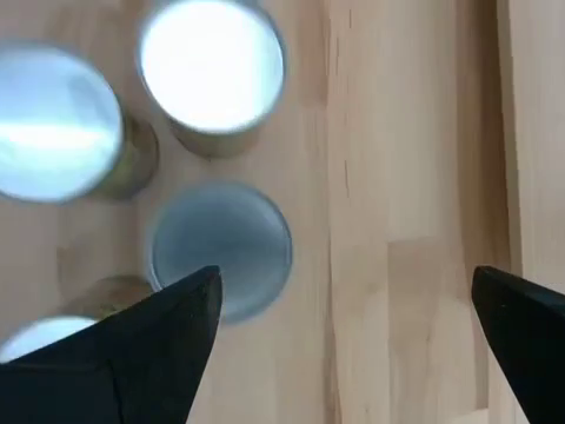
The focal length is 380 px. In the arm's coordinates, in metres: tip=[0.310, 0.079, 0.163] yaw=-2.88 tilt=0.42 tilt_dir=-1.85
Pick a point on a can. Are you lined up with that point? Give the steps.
Can: at (46, 141)
Spot straight below the gripper: (277, 240)
Error right in the picture ~ -0.110 m
Error up in the picture ~ 0.050 m
Picture right, in the arm's axes = (cos(yaw), sin(yaw)) = (cos(-2.88), sin(-2.88)) = (-0.966, -0.259)
Picture up, in the arm's axes = (-sin(yaw), cos(yaw)) = (0.259, -0.966)
Move = error right * picture right + error up * picture up = -0.110 * (-0.966, -0.259) + 0.050 * (0.259, -0.966) = (0.119, -0.020) m
Target = tip + move = (0.310, 0.079) + (0.119, -0.020) = (0.429, 0.059) m
Length of the move = sqrt(0.119**2 + (-0.020)**2) = 0.121 m
Lined up (within 0.02 m)? 0.121 >= 0.02, so no
